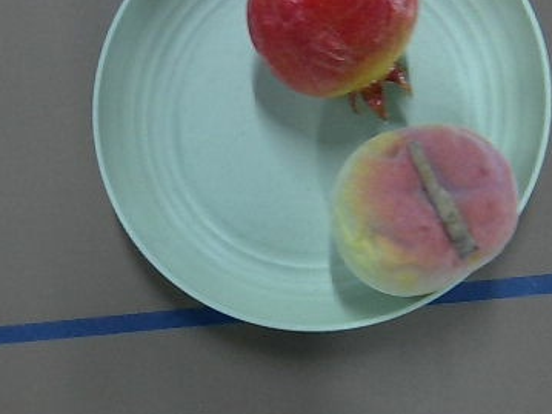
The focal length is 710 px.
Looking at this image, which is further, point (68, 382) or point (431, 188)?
point (68, 382)

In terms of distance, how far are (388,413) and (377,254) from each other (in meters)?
0.108

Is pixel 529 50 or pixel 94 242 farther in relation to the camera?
pixel 94 242

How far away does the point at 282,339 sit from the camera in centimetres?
38.1

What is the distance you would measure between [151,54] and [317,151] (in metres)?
0.104

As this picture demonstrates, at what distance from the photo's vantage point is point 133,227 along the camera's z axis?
0.361 meters

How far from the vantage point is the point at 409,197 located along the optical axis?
12.08 inches

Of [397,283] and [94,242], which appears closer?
[397,283]

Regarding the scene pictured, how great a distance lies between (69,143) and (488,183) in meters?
0.227

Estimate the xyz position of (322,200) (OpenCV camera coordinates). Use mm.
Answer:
(24, -3, 380)

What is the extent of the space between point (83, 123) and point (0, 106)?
0.051 metres

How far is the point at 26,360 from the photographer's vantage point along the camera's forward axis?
0.390m

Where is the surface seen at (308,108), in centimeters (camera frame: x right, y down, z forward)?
(1.7, -5.3, 38.5)

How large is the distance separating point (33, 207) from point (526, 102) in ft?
0.884

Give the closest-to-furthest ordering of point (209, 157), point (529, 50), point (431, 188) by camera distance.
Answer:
point (431, 188), point (529, 50), point (209, 157)

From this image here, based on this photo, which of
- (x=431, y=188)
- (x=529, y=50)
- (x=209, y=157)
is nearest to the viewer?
(x=431, y=188)

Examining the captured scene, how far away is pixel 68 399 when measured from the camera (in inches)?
15.21

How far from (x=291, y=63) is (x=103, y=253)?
150 millimetres

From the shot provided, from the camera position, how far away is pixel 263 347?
0.381m

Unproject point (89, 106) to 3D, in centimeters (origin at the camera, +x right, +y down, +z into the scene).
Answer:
(-10.5, -5.7, 39.8)

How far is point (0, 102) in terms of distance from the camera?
1.319ft

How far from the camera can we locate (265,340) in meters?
0.381

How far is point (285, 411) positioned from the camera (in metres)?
0.378
